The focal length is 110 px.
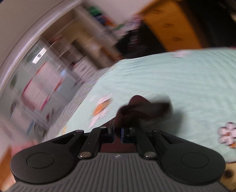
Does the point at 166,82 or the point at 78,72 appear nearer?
the point at 166,82

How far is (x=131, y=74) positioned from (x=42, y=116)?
241.4 cm

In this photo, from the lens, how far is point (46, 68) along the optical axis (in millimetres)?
1902

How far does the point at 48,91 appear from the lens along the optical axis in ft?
6.51

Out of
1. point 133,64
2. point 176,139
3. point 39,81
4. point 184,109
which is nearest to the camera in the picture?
point 176,139

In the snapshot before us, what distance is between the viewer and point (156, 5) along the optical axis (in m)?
0.62

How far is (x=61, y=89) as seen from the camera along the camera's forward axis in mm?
2086

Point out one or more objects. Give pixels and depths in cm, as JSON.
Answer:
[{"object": "maroon cuff", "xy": [141, 109], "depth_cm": 12.3}]

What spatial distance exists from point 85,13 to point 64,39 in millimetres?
912

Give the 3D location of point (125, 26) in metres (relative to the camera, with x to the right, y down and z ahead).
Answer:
(0.099, -1.162, 1.564)

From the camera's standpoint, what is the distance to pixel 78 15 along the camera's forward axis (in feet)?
6.73

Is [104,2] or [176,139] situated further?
[104,2]

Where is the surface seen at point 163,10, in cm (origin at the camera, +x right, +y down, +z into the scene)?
(35.1, -68.4, 62.0)

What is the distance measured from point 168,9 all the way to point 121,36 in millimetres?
1635

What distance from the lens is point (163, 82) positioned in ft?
0.70

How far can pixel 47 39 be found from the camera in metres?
2.03

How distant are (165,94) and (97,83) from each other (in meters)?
0.59

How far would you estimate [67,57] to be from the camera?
93.16 inches
